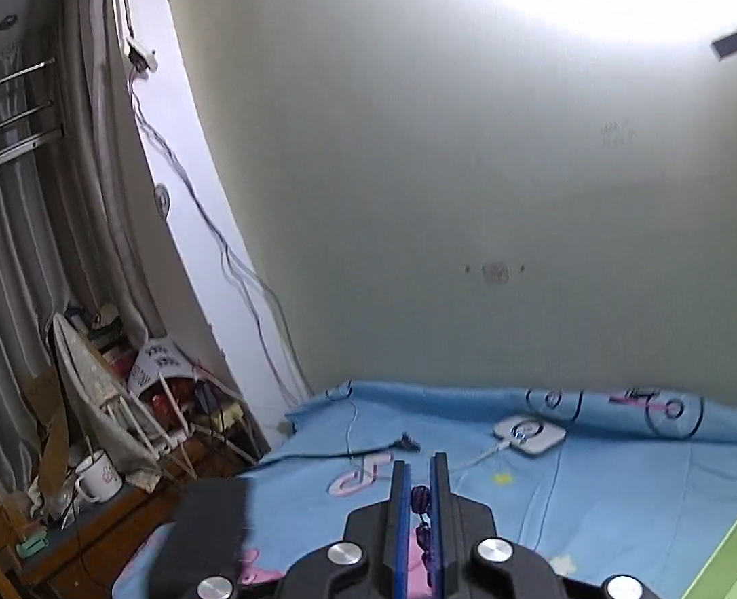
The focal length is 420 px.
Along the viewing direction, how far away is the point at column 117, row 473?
Approximately 29.2 in.
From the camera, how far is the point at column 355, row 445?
Its depth is about 24.8 in.
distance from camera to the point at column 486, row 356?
I'd estimate 21.7 in.
